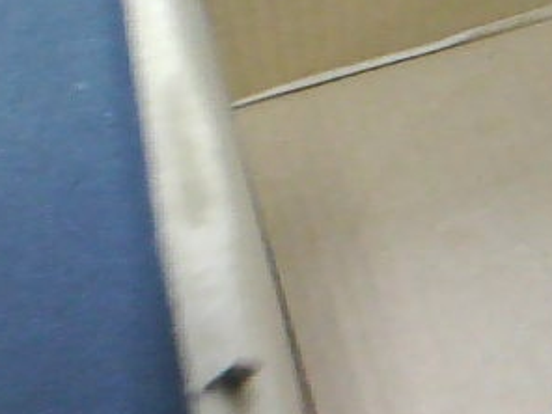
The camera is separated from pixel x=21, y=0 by 45 cm.
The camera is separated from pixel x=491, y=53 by 35 cm.
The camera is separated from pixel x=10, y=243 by 40 cm.
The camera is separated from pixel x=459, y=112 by 34 cm.
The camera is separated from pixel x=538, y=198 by 32 cm.
